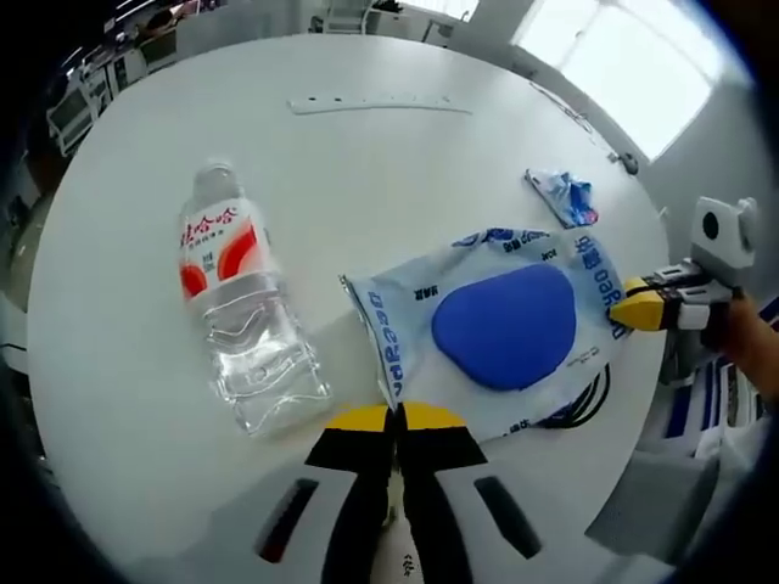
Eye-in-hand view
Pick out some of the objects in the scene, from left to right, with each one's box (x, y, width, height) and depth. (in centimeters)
- clear plastic water bottle: [179, 162, 151, 271]; 9.1 cm
- white plastic strip: [287, 94, 185, 22]; 24.5 cm
- crumpled blue white wrapper: [342, 229, 286, 213]; 14.0 cm
- blue silicone pad: [432, 264, 144, 127]; 13.7 cm
- crumpled blue white wrapper: [525, 169, 74, 60]; 29.3 cm
- black cable: [538, 365, 73, 64]; 16.4 cm

